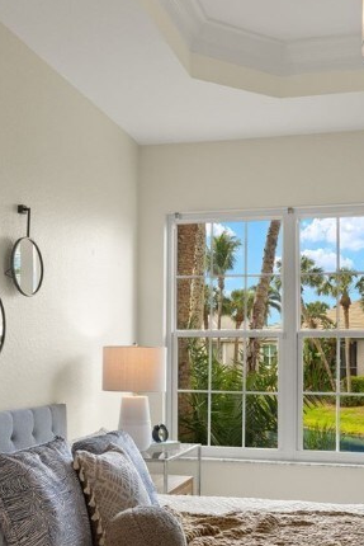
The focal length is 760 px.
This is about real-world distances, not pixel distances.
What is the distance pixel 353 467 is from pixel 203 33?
2791 millimetres

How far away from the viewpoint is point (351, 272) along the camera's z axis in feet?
16.4

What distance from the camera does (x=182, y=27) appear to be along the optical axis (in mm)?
3825

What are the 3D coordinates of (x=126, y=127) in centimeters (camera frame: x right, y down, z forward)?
(-36, -94, 493)

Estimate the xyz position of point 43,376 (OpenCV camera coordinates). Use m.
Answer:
(-0.68, 0.51, 3.74)

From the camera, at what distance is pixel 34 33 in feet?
11.5

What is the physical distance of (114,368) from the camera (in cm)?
422

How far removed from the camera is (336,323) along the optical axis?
501 cm

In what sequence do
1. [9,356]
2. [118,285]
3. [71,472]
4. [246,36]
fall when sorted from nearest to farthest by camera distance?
[71,472], [9,356], [246,36], [118,285]

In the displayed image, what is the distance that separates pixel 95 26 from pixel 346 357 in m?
2.72

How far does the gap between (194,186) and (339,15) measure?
1.72 m

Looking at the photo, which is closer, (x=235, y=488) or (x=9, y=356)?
(x=9, y=356)

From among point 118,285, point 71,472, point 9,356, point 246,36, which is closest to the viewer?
point 71,472

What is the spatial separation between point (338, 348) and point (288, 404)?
493 millimetres

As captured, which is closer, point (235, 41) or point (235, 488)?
point (235, 41)

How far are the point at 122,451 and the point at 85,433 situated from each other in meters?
1.26

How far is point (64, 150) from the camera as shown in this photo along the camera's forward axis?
13.3 feet

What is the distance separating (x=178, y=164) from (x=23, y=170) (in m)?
1.87

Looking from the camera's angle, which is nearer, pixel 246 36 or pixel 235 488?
pixel 246 36

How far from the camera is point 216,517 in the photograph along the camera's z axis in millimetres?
3016

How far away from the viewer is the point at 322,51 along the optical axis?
4163mm

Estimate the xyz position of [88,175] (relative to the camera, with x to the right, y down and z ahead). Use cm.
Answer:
(-54, -56, 438)

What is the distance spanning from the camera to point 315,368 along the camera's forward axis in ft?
16.5
